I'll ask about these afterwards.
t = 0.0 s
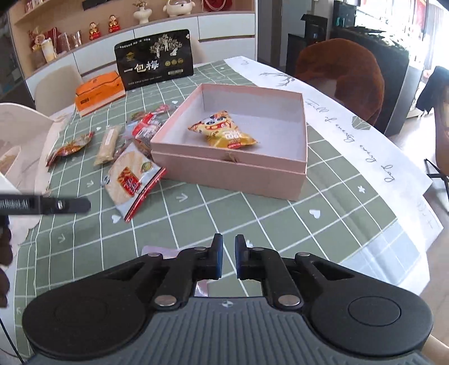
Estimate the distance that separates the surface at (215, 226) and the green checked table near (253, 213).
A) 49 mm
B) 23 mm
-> A
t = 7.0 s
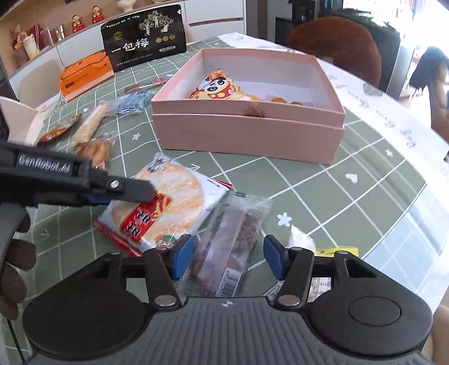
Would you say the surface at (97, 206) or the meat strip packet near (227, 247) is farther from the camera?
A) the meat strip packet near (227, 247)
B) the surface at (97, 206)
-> B
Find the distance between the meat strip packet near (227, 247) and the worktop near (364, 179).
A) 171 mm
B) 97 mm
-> A
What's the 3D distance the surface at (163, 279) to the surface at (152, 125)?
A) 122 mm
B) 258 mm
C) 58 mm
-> B
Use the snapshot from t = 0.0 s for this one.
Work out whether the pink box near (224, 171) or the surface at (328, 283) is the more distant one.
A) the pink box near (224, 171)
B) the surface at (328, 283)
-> A
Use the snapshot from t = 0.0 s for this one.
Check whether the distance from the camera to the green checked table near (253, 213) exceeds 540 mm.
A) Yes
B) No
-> B
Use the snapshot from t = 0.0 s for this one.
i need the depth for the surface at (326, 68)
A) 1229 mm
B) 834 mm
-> B
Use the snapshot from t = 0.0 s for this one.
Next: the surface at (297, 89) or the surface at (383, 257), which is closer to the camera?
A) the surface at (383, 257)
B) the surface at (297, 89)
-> A
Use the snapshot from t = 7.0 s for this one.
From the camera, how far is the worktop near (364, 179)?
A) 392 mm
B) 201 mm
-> B
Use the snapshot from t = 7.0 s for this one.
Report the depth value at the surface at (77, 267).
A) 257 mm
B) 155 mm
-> B
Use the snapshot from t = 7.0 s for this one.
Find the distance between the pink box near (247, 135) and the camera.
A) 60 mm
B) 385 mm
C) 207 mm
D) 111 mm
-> C
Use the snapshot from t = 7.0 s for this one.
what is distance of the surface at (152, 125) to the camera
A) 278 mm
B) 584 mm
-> A
